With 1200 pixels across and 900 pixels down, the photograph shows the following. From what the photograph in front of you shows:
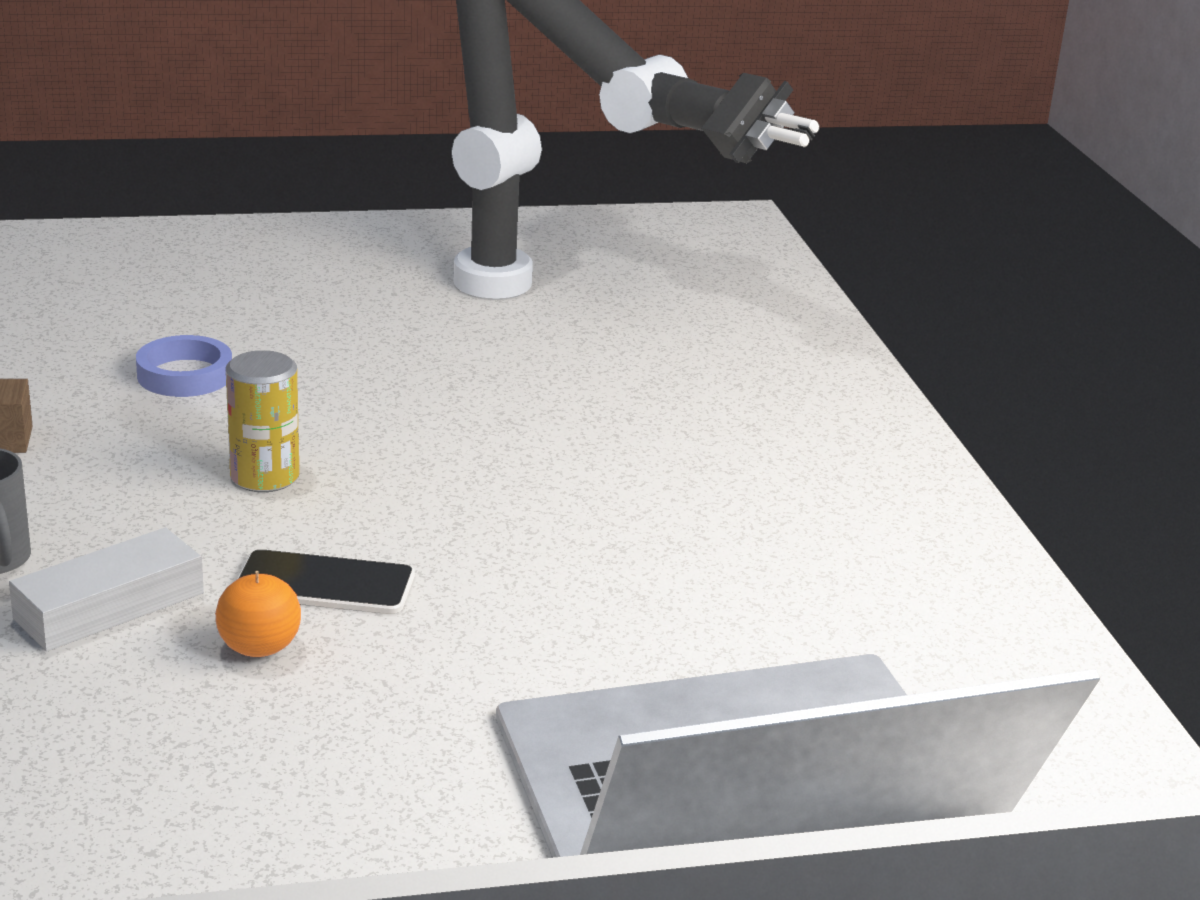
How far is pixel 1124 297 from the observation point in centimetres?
462.3

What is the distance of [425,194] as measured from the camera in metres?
4.964

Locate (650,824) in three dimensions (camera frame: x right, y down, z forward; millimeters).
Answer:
(34, 250, 1271)

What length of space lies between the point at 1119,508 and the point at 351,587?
2.386m

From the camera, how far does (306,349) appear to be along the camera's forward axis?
2.086 meters

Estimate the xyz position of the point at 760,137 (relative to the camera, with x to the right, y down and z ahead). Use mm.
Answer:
(166, -323, 1966)

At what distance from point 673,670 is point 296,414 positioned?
1.505 ft

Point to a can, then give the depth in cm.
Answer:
(263, 420), 176.9 cm

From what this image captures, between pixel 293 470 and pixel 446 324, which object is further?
pixel 446 324

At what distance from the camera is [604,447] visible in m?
1.927

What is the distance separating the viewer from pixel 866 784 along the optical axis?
1306 mm

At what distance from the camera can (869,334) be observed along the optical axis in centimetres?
220.2

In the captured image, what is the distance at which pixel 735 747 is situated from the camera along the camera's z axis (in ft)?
3.982

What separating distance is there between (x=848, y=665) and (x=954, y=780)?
0.862 ft

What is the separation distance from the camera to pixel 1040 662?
163.2 cm

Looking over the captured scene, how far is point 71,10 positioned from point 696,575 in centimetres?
381.9

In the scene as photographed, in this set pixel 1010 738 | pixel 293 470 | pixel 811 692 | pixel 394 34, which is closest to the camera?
pixel 1010 738

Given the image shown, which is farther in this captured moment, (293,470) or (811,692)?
(293,470)
